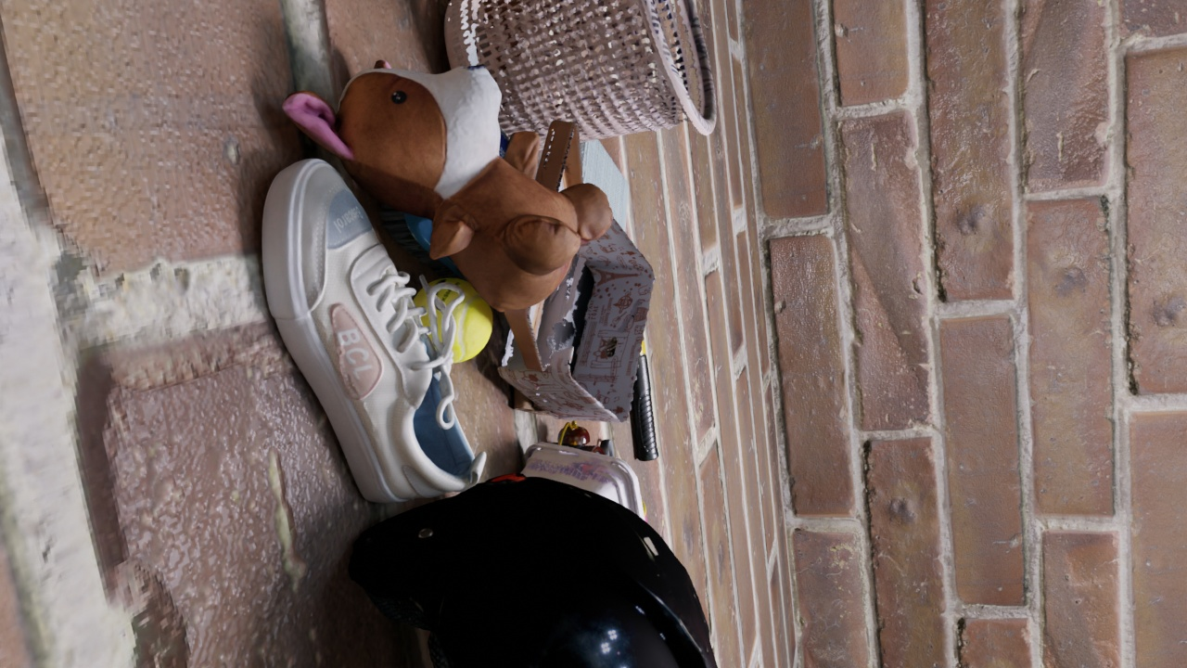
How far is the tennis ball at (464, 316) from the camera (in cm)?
65.2
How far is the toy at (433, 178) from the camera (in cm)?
55.8
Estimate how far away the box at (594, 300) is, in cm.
76.0
